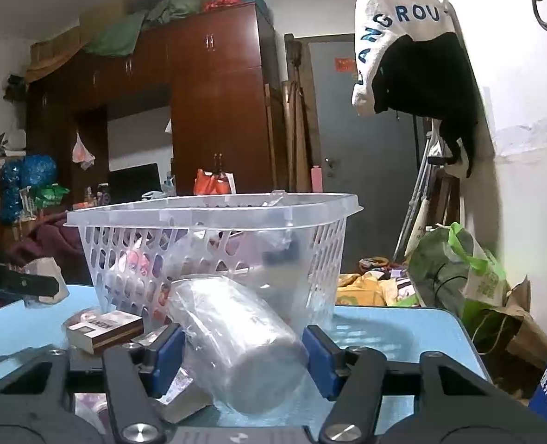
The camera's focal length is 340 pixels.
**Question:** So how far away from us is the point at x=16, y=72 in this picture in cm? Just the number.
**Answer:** 301

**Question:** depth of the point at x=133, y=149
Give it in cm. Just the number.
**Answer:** 318

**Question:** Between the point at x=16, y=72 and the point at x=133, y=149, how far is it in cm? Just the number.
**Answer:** 202

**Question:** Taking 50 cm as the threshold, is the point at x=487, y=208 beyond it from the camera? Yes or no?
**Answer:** yes

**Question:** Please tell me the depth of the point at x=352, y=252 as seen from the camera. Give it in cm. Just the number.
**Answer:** 265

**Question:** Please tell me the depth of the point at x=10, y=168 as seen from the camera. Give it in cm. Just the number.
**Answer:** 263

